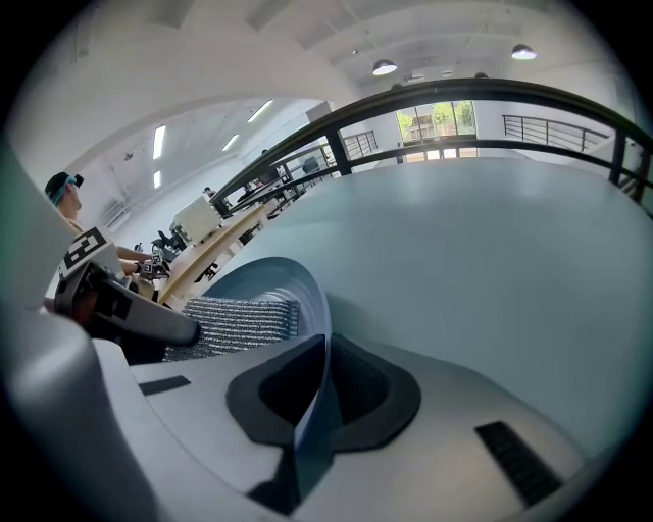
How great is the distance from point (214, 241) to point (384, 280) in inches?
35.65

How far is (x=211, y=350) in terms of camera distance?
0.12m

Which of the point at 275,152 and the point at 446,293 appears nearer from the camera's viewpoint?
the point at 446,293

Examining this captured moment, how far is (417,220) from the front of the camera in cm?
20.8

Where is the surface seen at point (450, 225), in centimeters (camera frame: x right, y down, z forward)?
(16.3, -4.7, 17.4)

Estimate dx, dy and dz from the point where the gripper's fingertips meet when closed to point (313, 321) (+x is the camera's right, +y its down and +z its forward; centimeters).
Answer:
(-0.7, 0.4, 3.1)

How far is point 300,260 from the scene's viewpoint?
0.795ft

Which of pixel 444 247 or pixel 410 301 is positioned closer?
pixel 410 301

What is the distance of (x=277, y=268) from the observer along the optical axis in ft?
0.61

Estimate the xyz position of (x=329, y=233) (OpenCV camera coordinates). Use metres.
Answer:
(0.000, -0.048, 0.272)

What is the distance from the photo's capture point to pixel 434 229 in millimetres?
181

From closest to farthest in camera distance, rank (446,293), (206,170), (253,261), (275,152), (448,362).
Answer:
(448,362) < (446,293) < (253,261) < (275,152) < (206,170)

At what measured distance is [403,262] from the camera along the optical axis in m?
0.16

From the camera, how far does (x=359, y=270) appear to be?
180 millimetres

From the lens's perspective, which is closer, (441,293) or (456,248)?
(441,293)

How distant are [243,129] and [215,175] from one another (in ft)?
6.83

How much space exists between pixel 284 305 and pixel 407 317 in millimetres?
116

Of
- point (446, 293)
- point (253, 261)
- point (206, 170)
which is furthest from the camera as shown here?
point (206, 170)

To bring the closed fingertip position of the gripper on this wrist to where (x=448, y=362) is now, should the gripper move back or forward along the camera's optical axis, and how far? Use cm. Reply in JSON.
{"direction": "back", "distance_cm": 2.7}

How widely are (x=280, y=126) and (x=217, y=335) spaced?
21.606ft

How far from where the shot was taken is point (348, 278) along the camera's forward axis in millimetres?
176

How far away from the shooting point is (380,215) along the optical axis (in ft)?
0.84

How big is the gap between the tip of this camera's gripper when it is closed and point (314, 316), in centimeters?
3.3

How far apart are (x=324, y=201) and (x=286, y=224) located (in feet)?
0.42

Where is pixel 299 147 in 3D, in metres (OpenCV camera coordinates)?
(-0.147, -0.566, 0.662)

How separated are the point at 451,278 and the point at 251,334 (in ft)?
0.64

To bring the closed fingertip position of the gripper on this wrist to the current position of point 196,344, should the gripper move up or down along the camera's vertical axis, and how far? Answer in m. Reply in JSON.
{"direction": "down", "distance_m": 0.024}
